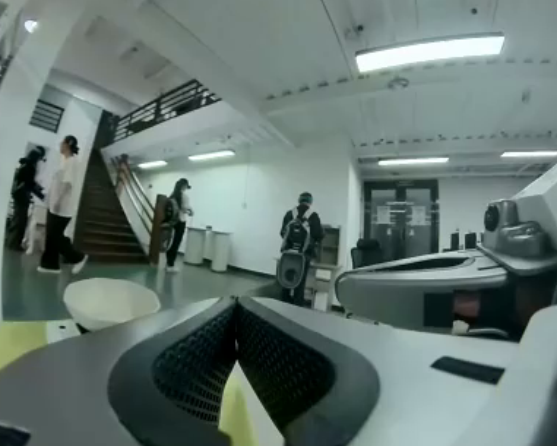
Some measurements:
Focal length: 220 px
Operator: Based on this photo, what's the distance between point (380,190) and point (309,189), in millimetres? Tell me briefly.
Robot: Point (380,190) and point (309,189) sit about 2715 mm from each other.
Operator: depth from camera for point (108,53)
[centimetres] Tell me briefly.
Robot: Measured from the camera, point (108,53) is 414.9 cm away.
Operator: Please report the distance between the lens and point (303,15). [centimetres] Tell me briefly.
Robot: Measured from the camera, point (303,15) is 137.6 cm away.
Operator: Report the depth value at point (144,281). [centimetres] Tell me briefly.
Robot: Along the camera's viewing axis, point (144,281) is 249.6 cm out.
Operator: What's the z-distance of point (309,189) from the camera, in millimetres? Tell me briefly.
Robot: Along the camera's viewing axis, point (309,189) is 3673 mm out.
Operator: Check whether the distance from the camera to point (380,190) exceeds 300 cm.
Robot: Yes.
